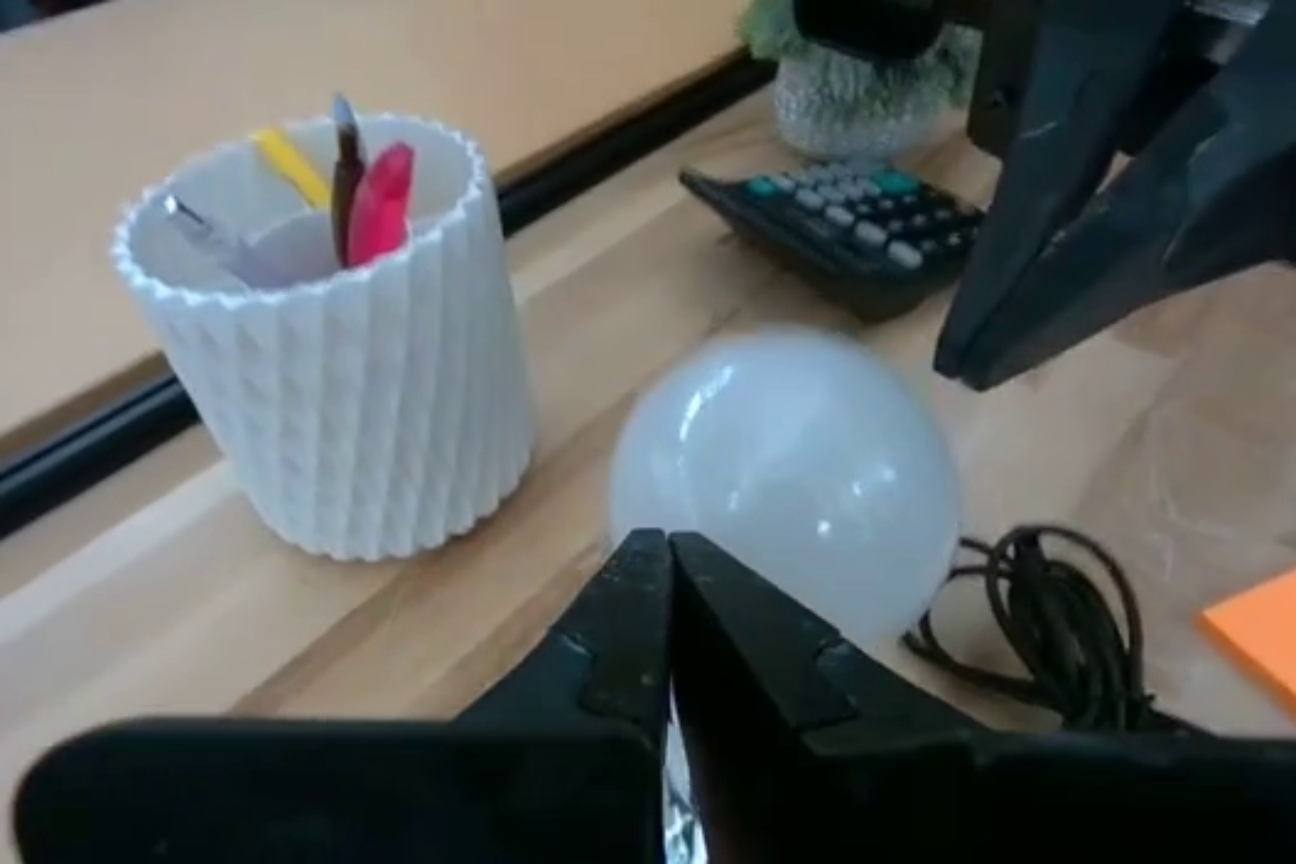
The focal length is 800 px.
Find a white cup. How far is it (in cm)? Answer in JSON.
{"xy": [352, 371], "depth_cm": 22.6}
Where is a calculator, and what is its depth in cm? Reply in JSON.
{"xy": [860, 227], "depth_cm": 38.0}
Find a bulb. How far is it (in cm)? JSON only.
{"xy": [784, 450], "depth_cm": 12.8}
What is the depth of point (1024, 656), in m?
0.238
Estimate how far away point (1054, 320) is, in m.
0.119
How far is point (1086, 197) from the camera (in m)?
0.124
